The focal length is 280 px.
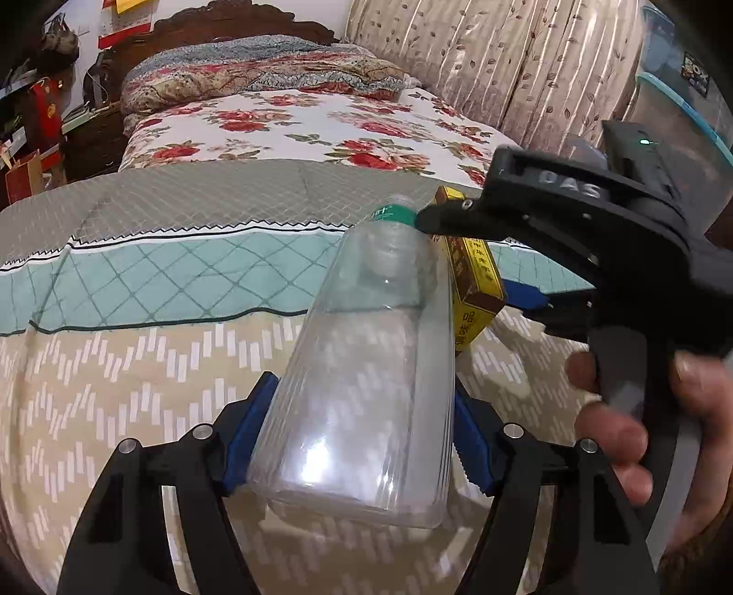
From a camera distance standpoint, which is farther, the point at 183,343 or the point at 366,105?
the point at 366,105

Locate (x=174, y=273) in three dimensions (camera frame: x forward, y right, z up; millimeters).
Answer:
(158, -124, 23)

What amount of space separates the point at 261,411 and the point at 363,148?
0.624 metres

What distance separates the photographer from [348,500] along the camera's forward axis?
6.5 cm

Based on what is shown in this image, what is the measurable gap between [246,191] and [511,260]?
289 millimetres

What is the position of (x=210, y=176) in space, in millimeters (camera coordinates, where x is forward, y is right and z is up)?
(249, -162, 142)

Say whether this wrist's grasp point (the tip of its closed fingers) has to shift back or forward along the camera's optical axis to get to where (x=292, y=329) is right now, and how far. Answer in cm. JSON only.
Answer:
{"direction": "forward", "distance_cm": 2.6}

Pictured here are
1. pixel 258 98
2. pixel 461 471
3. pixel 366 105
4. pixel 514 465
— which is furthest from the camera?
pixel 366 105

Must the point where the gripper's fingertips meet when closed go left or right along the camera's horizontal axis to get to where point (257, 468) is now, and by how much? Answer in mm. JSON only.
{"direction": "left", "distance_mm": 31}

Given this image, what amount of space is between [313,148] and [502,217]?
524 millimetres

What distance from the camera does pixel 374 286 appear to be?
0.119 meters

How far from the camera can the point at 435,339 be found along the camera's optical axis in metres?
0.106

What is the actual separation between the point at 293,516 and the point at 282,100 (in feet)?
3.731

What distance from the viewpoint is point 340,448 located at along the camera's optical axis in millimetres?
75

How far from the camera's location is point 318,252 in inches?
8.02

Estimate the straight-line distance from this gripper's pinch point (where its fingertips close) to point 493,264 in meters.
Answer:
0.097

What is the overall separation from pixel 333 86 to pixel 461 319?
4.391ft

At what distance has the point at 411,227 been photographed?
148mm

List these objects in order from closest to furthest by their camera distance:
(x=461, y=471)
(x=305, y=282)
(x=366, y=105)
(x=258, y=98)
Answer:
(x=461, y=471), (x=305, y=282), (x=258, y=98), (x=366, y=105)

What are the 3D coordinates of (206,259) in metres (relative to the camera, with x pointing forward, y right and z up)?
(0.172, -0.106, 0.033)

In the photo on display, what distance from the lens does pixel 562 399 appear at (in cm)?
17.1

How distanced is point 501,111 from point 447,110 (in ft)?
0.917

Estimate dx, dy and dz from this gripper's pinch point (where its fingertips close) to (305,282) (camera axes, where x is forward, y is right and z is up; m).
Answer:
(0.051, -0.035, 0.051)

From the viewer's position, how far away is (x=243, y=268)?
0.175 m

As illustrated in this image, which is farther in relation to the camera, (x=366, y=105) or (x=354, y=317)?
(x=366, y=105)

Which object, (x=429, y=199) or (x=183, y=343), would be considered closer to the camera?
(x=183, y=343)

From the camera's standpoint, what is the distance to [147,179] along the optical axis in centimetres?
22.5
